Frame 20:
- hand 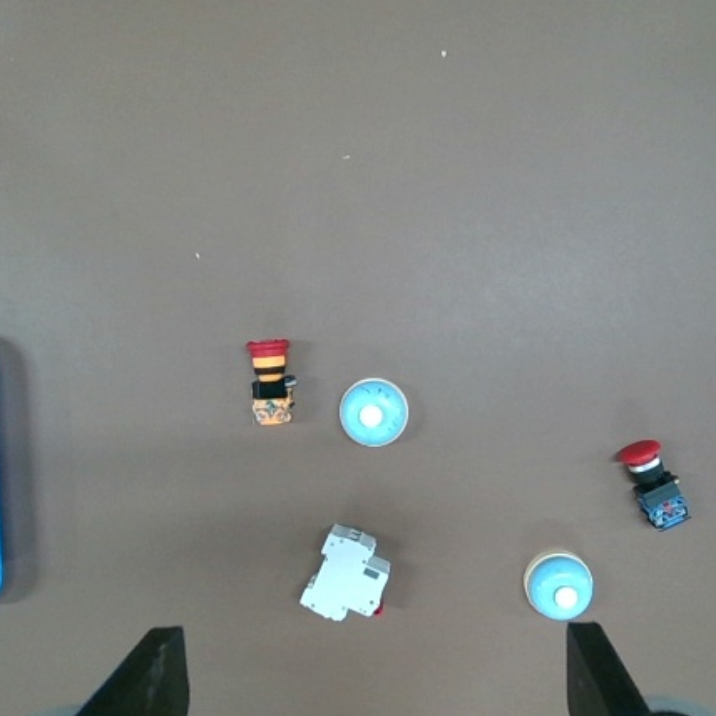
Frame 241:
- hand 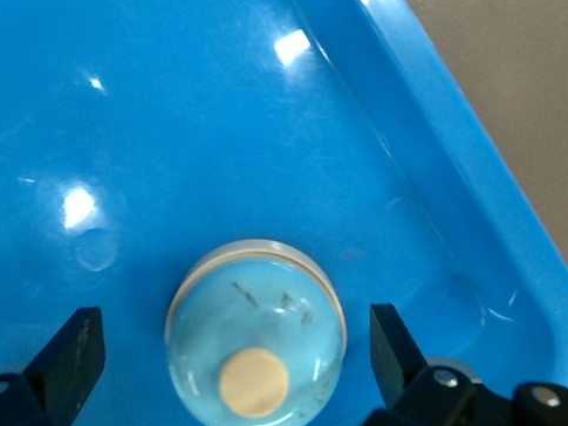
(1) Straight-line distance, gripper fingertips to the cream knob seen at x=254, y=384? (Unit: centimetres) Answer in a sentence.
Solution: The cream knob seen at x=254, y=384 is located 3.0 cm from the end effector's fingertips.
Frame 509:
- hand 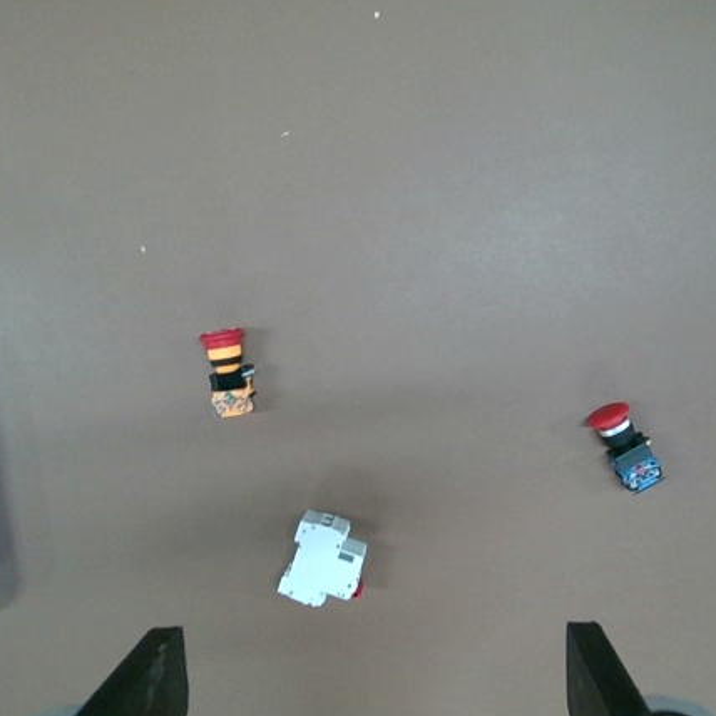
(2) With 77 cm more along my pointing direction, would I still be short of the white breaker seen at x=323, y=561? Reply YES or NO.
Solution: NO.
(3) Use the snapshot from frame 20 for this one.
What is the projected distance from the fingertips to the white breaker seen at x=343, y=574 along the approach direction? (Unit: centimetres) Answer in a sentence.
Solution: The forward offset of the white breaker seen at x=343, y=574 from the gripper's fingertips along the gripper's axis is 41.5 cm.
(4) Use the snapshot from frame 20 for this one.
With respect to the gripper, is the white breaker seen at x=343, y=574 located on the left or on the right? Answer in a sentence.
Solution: Compared with the jaws, the white breaker seen at x=343, y=574 is off to the left.
